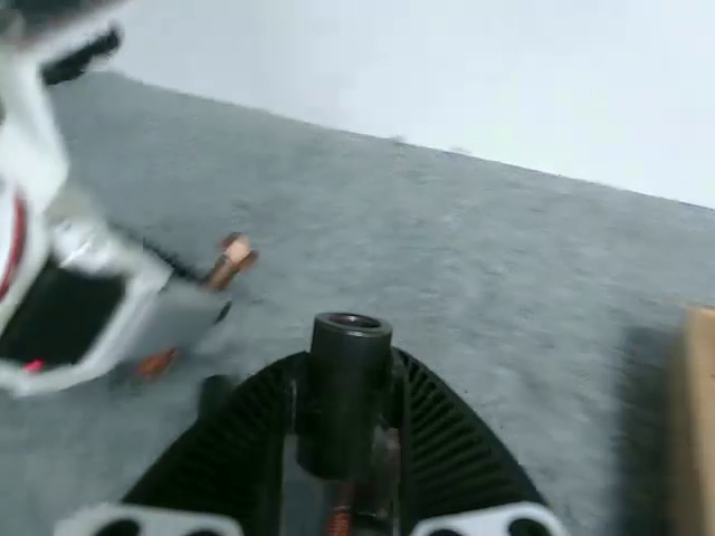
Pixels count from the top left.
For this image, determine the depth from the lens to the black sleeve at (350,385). That's 0.117 metres.
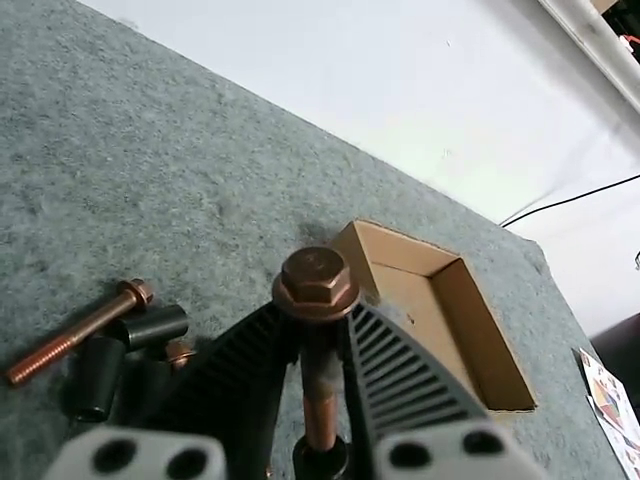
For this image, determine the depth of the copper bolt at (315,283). That's 0.107 metres.
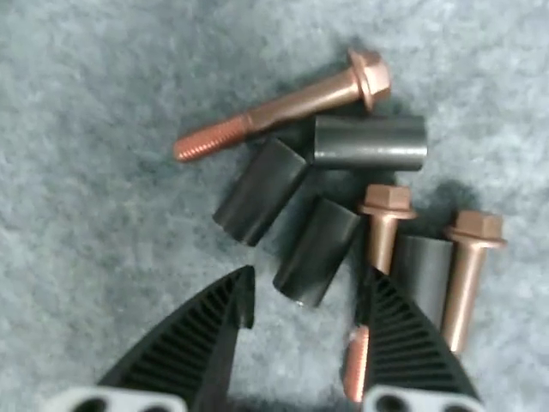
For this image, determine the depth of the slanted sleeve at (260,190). That's 0.121 metres.
